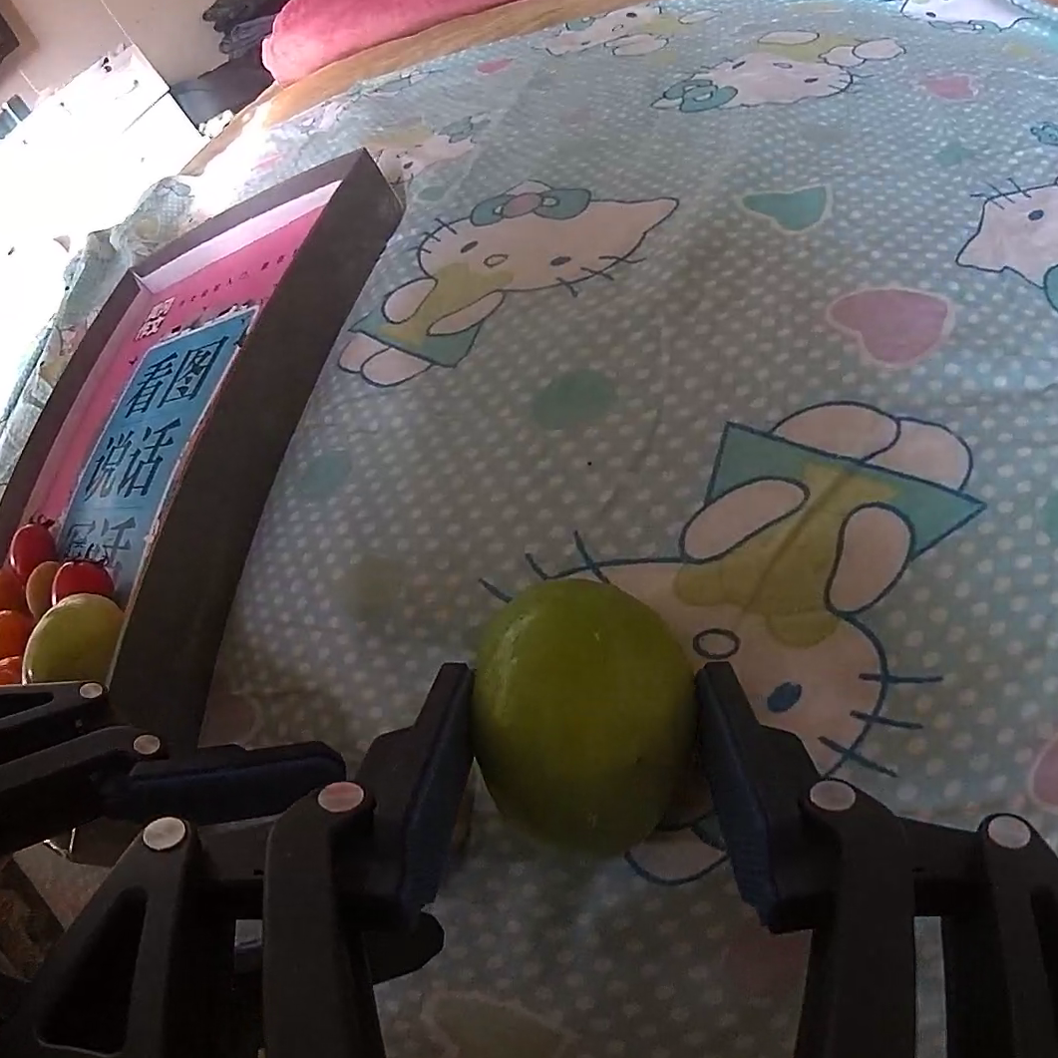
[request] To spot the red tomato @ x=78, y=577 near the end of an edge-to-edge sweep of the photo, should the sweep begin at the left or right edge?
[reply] Right
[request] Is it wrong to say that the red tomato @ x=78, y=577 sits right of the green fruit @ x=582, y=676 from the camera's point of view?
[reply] Yes
